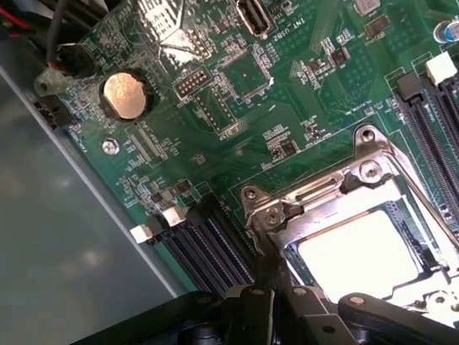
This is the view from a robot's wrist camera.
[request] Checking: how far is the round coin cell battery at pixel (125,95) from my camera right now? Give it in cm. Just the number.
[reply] 14.3
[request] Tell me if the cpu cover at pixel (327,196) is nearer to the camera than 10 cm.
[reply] Nope.
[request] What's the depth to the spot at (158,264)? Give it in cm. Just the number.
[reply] 17.5
